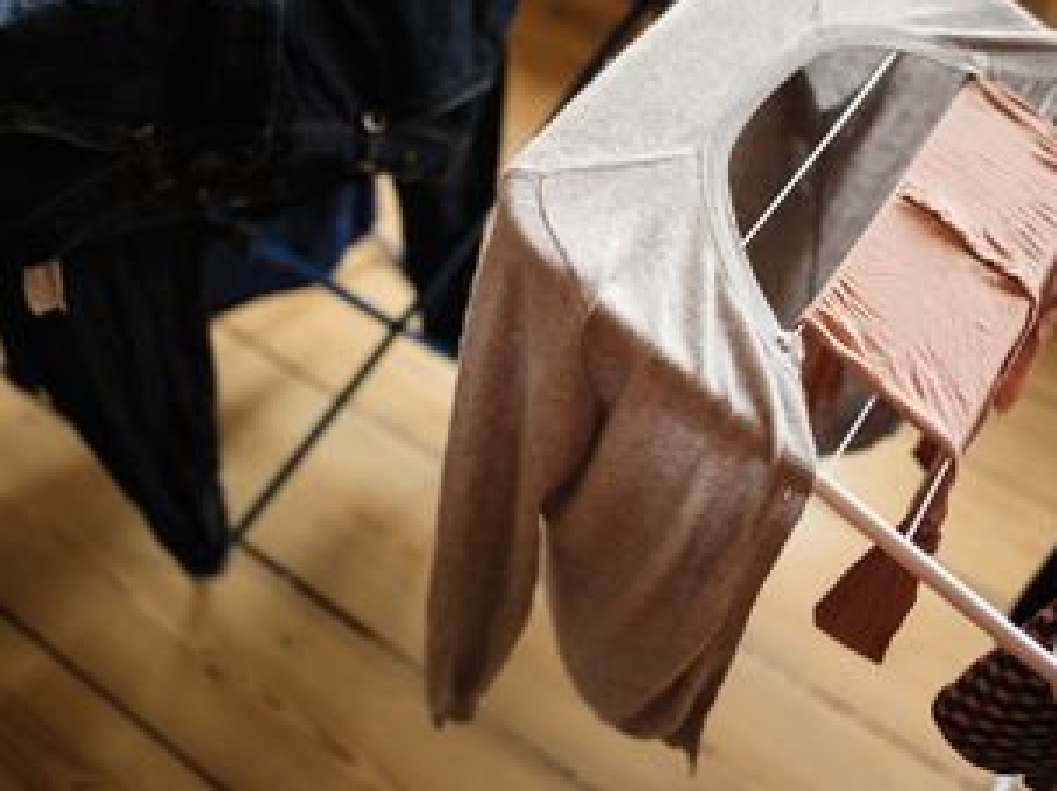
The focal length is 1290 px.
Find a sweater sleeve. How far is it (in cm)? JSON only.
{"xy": [505, 449], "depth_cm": 94.4}
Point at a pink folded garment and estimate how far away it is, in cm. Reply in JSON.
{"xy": [950, 309], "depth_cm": 88.1}
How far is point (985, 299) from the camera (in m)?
0.899
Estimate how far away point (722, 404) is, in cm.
78.0
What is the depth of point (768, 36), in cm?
95.2
